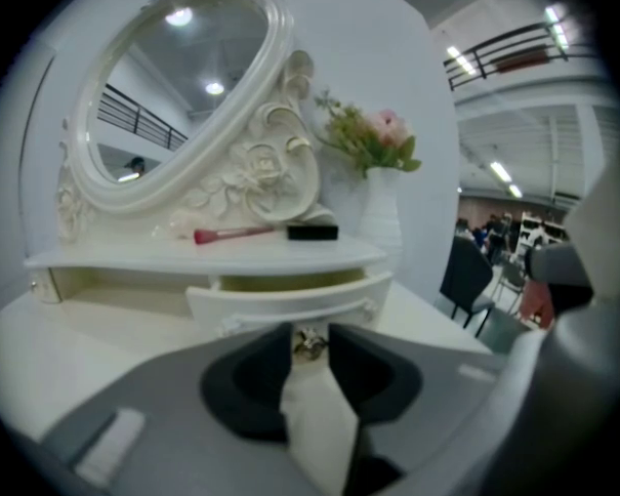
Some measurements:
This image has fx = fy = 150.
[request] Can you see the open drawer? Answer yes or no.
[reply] yes
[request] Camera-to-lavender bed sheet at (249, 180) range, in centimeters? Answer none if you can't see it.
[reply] none
